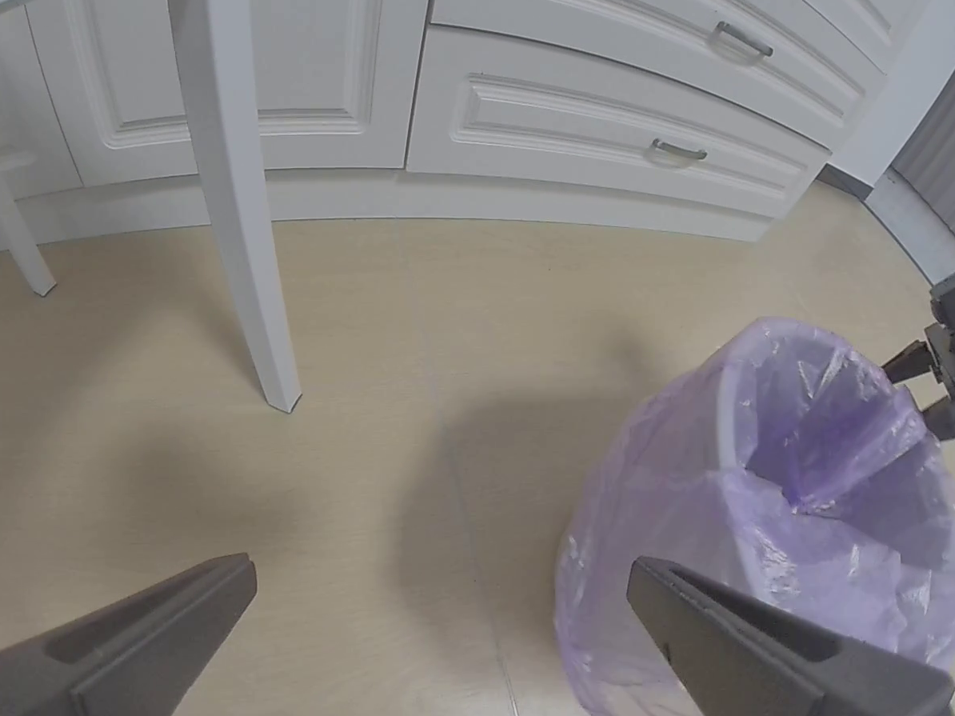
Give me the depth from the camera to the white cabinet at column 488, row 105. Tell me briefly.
Roughly 43.6 centimetres.
